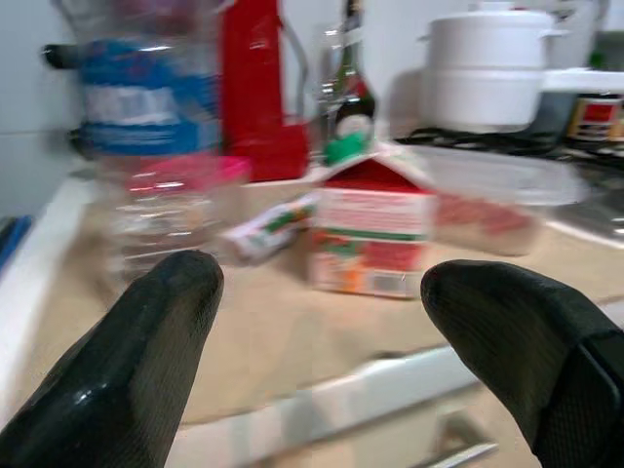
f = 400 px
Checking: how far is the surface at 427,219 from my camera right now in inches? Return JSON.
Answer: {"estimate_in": 9.0}
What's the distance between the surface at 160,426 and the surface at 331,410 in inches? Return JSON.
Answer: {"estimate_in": 5.7}
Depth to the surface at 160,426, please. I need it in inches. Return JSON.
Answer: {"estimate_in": 2.6}
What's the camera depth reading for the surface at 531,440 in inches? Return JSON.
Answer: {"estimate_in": 2.7}
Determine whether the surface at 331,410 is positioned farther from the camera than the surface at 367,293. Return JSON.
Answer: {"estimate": false}
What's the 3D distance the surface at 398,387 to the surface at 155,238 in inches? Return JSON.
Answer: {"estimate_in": 5.8}
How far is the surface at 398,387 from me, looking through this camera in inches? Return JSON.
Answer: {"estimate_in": 8.2}
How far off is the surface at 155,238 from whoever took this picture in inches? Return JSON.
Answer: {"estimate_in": 7.8}
